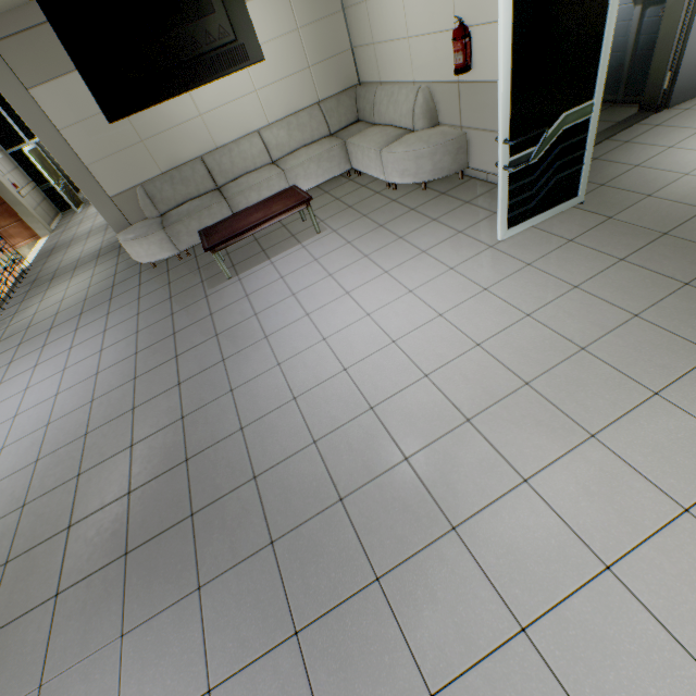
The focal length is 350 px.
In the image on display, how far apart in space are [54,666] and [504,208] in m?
4.81

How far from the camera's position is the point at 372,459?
7.82 feet

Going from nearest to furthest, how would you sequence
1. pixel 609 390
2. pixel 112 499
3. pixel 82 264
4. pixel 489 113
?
pixel 609 390
pixel 112 499
pixel 489 113
pixel 82 264

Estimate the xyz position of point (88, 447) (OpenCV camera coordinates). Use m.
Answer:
(-2.47, 0.95, 3.32)

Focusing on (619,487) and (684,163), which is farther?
(684,163)

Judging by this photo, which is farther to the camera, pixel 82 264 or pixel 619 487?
pixel 82 264

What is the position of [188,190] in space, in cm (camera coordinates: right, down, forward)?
(-270, -266, 589)

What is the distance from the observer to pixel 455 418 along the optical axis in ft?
7.93

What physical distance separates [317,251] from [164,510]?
3.42 m

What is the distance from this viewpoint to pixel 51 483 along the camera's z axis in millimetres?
3127

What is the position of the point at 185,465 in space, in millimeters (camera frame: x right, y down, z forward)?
(-1318, 956, 2820)

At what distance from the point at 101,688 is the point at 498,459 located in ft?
8.47

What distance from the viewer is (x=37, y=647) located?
2.17 metres

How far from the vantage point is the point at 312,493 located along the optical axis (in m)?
2.34

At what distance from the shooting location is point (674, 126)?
167 inches

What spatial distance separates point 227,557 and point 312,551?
58 cm

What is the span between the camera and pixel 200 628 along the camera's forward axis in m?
1.98

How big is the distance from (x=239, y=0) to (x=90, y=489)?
4.14 m

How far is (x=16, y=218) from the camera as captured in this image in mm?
9914

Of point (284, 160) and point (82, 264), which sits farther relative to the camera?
point (82, 264)

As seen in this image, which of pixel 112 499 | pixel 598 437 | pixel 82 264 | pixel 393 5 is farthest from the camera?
pixel 82 264

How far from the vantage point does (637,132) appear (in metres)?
4.41

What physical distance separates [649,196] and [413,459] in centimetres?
361
